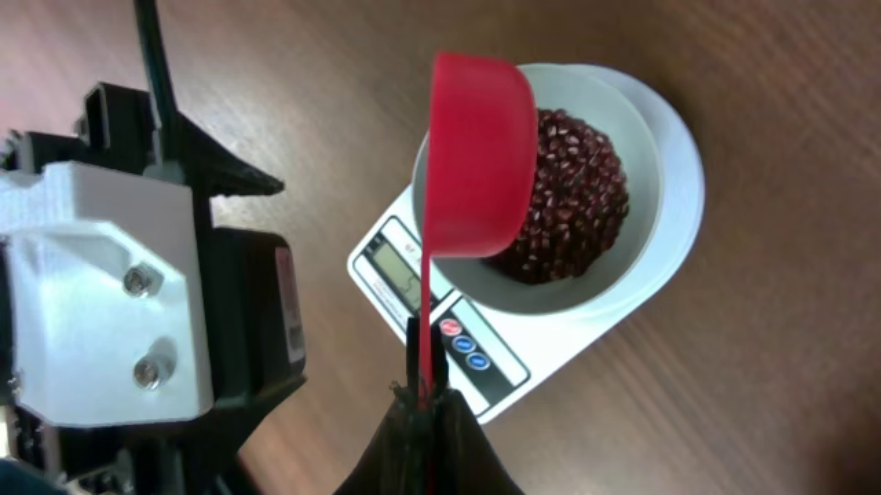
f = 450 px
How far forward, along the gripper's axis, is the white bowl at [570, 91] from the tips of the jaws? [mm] 159 mm
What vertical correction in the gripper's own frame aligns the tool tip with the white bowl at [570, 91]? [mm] 50 mm up
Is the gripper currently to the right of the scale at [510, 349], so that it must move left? no
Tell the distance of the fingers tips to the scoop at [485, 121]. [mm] 60 mm
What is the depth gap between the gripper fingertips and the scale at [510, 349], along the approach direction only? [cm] 16.2 cm
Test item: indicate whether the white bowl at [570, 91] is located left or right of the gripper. right
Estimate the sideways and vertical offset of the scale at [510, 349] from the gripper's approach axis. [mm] 46 mm right, 108 mm down
